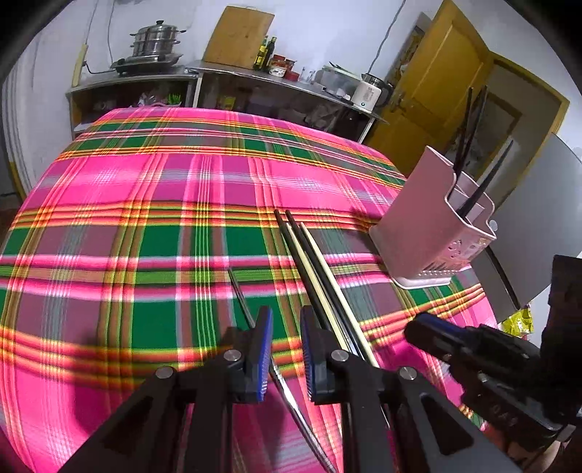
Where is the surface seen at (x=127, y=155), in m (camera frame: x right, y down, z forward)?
(-0.219, -0.134, 0.223)

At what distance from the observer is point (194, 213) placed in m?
0.20

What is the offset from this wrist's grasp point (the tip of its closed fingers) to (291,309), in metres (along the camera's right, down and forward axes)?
(0.003, 0.010, 0.048)

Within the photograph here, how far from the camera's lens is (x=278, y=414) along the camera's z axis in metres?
0.12

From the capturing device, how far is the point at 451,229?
174 millimetres

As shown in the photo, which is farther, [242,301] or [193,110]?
[193,110]

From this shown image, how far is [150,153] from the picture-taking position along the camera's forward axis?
24.1 centimetres

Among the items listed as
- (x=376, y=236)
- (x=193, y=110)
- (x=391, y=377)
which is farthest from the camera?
(x=193, y=110)

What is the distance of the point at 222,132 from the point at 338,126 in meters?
1.40

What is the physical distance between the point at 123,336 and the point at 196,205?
0.14 meters

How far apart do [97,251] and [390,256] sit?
310 mm

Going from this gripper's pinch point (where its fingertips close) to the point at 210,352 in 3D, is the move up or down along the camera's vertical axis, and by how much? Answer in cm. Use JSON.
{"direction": "down", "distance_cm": 3.2}

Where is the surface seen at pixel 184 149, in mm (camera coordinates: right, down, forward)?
(-147, -149, 268)

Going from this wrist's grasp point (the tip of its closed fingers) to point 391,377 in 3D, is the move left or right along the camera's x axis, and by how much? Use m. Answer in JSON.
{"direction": "right", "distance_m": 0.037}

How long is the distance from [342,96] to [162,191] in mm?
1397

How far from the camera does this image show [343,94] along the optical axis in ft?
3.72

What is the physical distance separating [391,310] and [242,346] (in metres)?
0.18

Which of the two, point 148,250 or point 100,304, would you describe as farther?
point 148,250

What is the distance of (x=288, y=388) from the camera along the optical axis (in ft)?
0.45

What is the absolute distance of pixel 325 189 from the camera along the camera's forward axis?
308 mm

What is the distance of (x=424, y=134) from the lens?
4.432ft

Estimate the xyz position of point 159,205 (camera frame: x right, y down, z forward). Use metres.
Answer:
(-0.130, -0.050, 0.195)

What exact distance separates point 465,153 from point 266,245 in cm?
21.6

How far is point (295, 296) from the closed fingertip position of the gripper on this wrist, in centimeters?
5.7

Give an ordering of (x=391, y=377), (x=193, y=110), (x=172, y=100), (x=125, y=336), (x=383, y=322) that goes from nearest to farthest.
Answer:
1. (x=391, y=377)
2. (x=125, y=336)
3. (x=383, y=322)
4. (x=193, y=110)
5. (x=172, y=100)

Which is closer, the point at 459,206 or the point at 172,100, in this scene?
the point at 459,206

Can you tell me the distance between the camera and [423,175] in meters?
0.20
